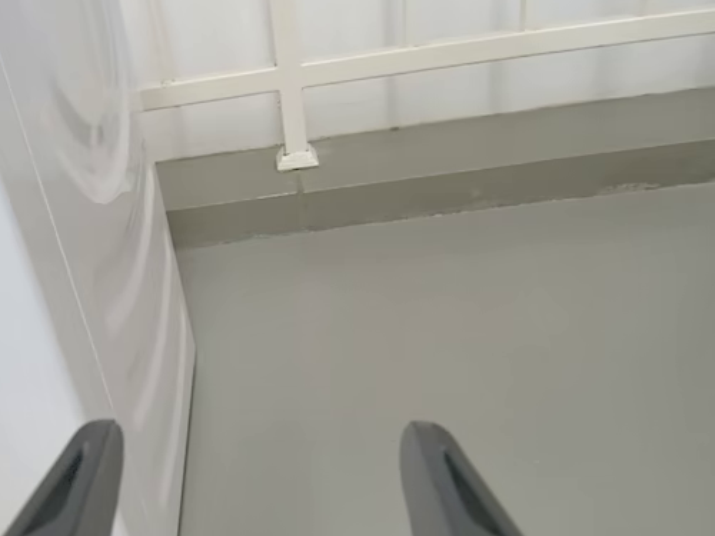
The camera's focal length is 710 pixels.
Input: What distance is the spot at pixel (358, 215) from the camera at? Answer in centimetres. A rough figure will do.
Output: 111
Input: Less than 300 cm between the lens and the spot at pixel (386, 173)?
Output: yes
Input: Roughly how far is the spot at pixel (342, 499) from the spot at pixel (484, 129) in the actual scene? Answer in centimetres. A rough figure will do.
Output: 77
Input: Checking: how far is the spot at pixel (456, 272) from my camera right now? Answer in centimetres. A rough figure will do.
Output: 97
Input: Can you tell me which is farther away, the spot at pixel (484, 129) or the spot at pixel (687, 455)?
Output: spot at pixel (484, 129)
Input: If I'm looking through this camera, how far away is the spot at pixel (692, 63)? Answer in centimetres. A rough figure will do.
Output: 131
